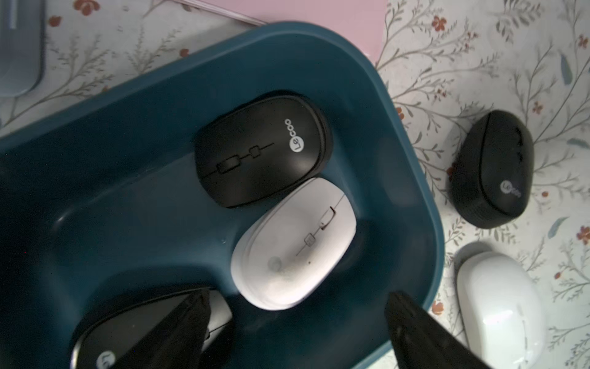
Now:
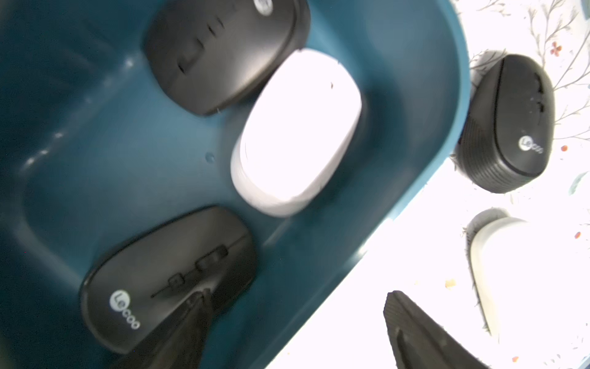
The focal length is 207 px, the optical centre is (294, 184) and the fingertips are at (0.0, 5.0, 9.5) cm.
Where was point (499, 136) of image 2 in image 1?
[483, 179]
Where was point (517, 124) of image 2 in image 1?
[500, 171]
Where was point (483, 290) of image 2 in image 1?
[467, 317]
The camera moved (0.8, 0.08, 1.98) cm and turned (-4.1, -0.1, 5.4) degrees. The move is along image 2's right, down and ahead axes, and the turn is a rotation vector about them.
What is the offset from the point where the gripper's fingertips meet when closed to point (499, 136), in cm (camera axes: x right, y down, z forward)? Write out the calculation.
In image 1: (483, 179)
Lens distortion: small
Corrected for the turn = (483, 179) rotated by (4.1, 0.1, -5.4) degrees = (483, 146)
Shift in x = 483 - 499 = -16 px
Pixels from centre = 483 - 294 = 189 px
Depth = (focal length * move right - pixels from centre * move ahead) / shift = (207 * 0.8 - 189 * 1.98) / (-16) = (165.6 - 374.22) / (-16) = -208.62 / (-16) = 13.0 cm
Right of the camera ~ 12.9 cm
Down from the camera ~ -2.8 cm
From the fingertips = (right, down, depth) - fingertips = (12.9, -2.8, 13.0) - (0.0, 5.0, 9.5) = (12.9, -7.8, 3.5) cm
Between the fingers? no
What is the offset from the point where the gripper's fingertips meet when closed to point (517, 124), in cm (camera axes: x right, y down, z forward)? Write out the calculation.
In image 1: (500, 171)
Lens distortion: small
Corrected for the turn = (500, 171) rotated by (4.1, 0.1, -5.4) degrees = (500, 136)
Shift in x = 500 - 517 = -17 px
Pixels from centre = 500 - 294 = 206 px
Depth = (focal length * move right - pixels from centre * move ahead) / shift = (207 * 0.8 - 206 * 1.98) / (-17) = (165.6 - 407.88) / (-17) = -242.28 / (-17) = 14.3 cm
Right of the camera ~ 15.5 cm
Down from the camera ~ -3.9 cm
From the fingertips = (right, down, depth) - fingertips = (15.5, -3.9, 14.3) - (0.0, 5.0, 9.5) = (15.5, -8.9, 4.8) cm
Between the fingers? no
